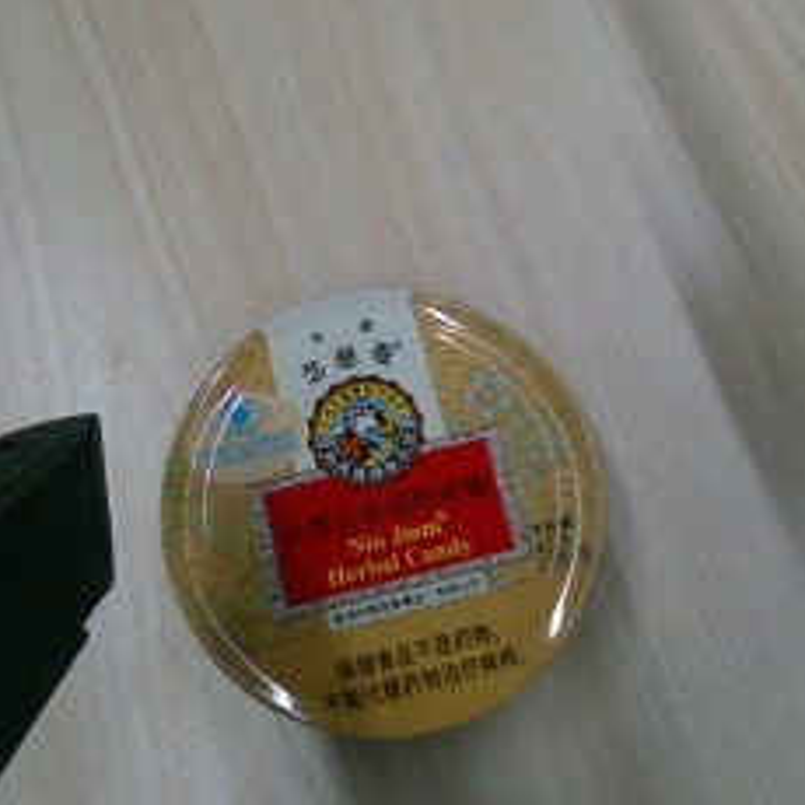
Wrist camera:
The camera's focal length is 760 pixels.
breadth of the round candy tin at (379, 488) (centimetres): 6.9
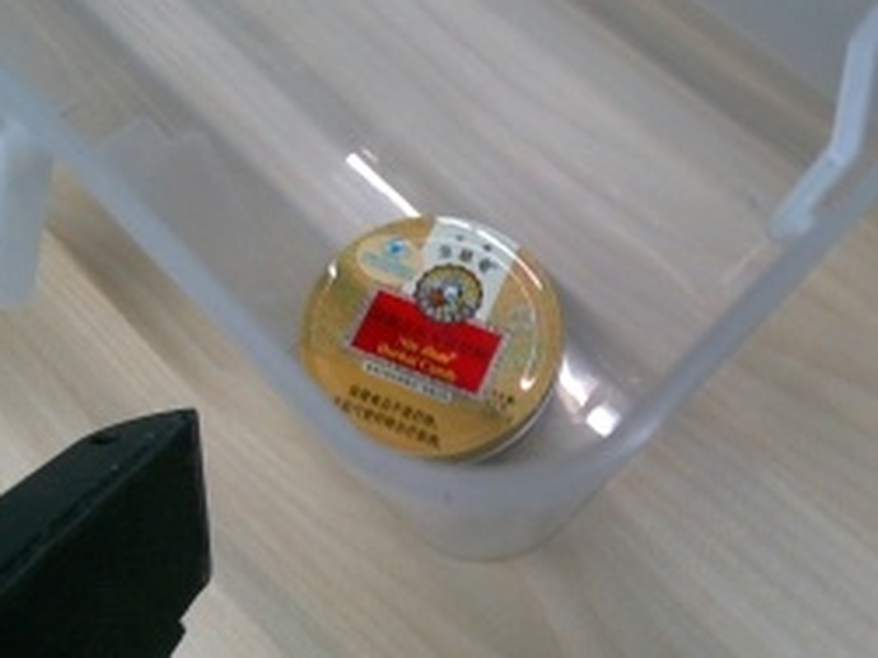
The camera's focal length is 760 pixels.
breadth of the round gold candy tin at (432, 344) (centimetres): 6.9
